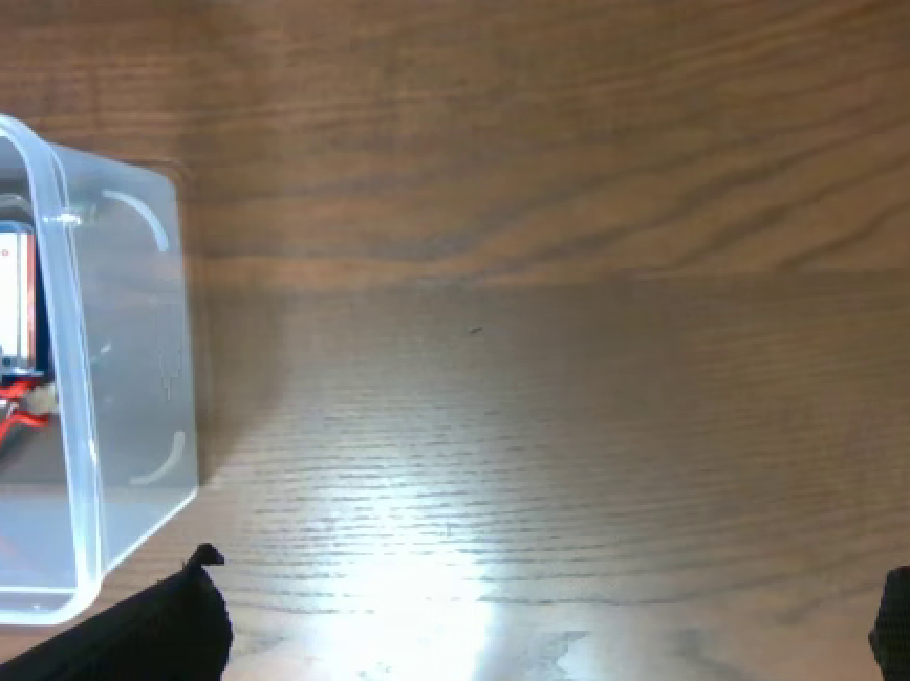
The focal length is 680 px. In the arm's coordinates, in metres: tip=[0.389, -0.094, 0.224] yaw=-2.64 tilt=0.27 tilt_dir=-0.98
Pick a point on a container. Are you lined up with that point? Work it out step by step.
Container: at (3, 547)
Going straight down, the gripper lands at: (560, 370)
Error right in the image: about -0.293 m
Error up in the image: about -0.100 m
Image right, in the arm's axes = (cos(yaw), sin(yaw)) = (cos(-2.64), sin(-2.64)) = (-0.877, -0.481)
Image up, in the arm's axes = (-sin(yaw), cos(yaw)) = (0.481, -0.877)
Move = error right * image right + error up * image up = -0.293 * (-0.877, -0.481) + (-0.100) * (0.481, -0.877) = (0.209, 0.229) m
Goal = tip + move = (0.389, -0.094) + (0.209, 0.229) = (0.598, 0.135) m
Length of the move = sqrt(0.209^2 + 0.229^2) = 0.310 m
Lined up (within 0.02 m)? 0.310 >= 0.02, so no
